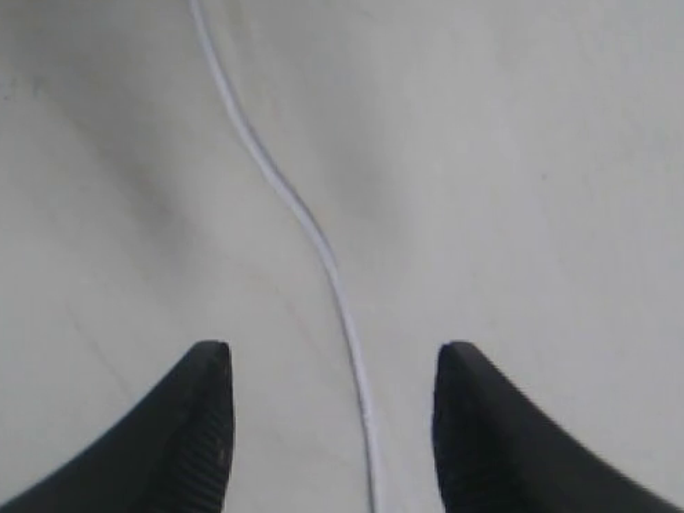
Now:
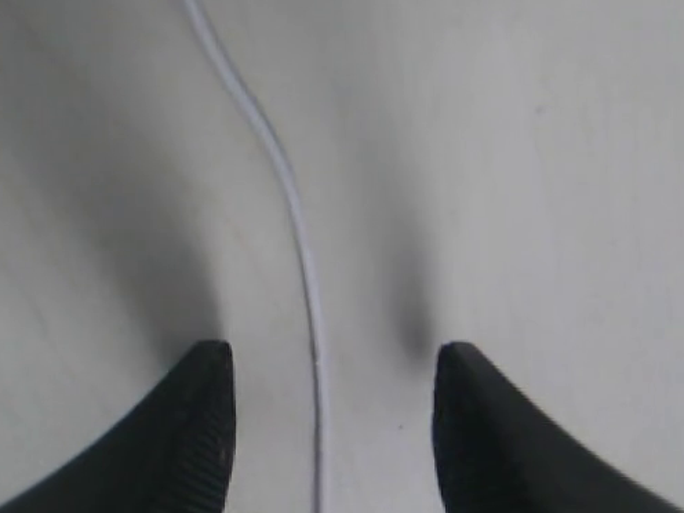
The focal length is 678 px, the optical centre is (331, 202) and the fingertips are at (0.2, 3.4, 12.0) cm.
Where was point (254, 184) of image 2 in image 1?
[298, 261]
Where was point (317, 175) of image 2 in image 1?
[352, 249]
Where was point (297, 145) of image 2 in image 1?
[332, 224]
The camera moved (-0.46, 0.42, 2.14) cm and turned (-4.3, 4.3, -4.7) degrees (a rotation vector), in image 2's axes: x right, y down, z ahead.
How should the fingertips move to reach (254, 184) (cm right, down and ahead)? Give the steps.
Match in image 1: (298, 261)
Lens distortion: small
With the camera's turn undone = (298, 261) rotated by (4.3, -4.3, 4.7) degrees = (244, 205)
Disparity in y = 205 - 184 = 21 px
Pixels from centre = 205 - 202 = 3 px
Depth = (focal length * move down - pixels from centre * move ahead) / disparity = (678 * 0.42 - 3 * 2.14) / 21 = (284.76 - 6.42) / 21 = 278.34 / 21 = 13.3 cm
Right of the camera = (x - centre x) * depth / focal length = (254 - 331) * 13.3 / 678 = -1.5 cm
Down from the camera = (y - centre y) * depth / focal length = (184 - 202) * 13.3 / 678 = -0.4 cm
From the fingertips = (right, down, depth) - fingertips = (-1.5, -0.4, 13.3) - (0.2, 3.4, 12.0) = (-1.7, -3.8, 1.3) cm
Between the fingers? no
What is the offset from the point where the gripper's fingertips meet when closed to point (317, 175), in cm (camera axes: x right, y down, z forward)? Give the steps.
Match in image 1: (352, 249)
Lens distortion: small
With the camera's turn undone = (352, 249) rotated by (4.3, -4.3, 4.7) degrees = (299, 198)
Disparity in y = 198 - 175 = 23 px
Pixels from centre = 198 - 202 = -4 px
Depth = (focal length * move down - pixels from centre * move ahead) / disparity = (678 * 0.42 - (-4) * 2.14) / 23 = (284.76 - (-8.56)) / 23 = 293.32 / 23 = 12.8 cm
Right of the camera = (x - centre x) * depth / focal length = (317 - 331) * 12.8 / 678 = -0.3 cm
Down from the camera = (y - centre y) * depth / focal length = (175 - 202) * 12.8 / 678 = -0.5 cm
From the fingertips = (right, down, depth) - fingertips = (-0.3, -0.5, 12.8) - (0.2, 3.4, 12.0) = (-0.5, -3.9, 0.8) cm
Between the fingers? no
